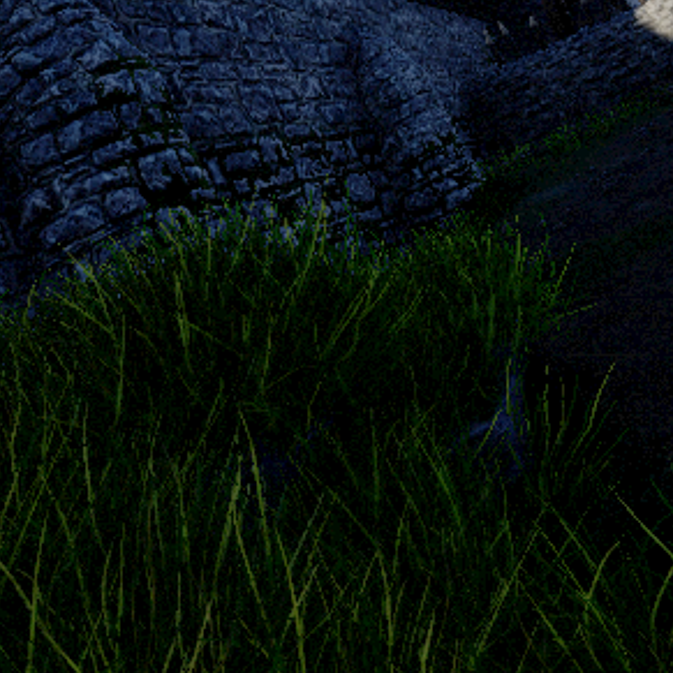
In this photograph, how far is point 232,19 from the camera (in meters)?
13.5

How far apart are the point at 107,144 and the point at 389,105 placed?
9948 millimetres

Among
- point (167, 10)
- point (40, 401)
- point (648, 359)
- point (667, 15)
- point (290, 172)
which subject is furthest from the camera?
point (667, 15)

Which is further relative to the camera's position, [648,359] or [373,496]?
[648,359]

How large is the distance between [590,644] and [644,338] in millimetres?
4339

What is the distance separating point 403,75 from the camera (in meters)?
17.3

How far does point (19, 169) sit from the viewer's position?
8.80m

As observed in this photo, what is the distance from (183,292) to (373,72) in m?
15.2

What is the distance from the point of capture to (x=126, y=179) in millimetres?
8749

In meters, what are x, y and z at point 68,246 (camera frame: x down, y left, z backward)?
(-1.10, 3.03, -8.68)

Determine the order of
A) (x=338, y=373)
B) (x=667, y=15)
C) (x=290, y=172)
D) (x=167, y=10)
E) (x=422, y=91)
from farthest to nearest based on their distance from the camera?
1. (x=667, y=15)
2. (x=422, y=91)
3. (x=290, y=172)
4. (x=167, y=10)
5. (x=338, y=373)

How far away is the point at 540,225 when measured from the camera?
1153cm

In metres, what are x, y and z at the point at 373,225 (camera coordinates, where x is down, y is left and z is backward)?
(-2.53, -0.85, -16.12)

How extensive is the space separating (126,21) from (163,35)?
2.52ft

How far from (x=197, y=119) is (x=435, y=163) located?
7090 millimetres

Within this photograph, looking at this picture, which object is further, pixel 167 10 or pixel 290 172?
pixel 290 172

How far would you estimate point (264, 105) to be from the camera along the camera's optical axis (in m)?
13.7

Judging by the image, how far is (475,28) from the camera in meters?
27.7

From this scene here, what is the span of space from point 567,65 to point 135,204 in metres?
18.4

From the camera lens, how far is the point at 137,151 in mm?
8822

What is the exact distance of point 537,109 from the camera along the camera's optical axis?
23.3 m

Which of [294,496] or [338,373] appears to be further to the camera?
[338,373]

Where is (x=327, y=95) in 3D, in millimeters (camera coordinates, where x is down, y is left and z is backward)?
(-5408, 190, -15895)
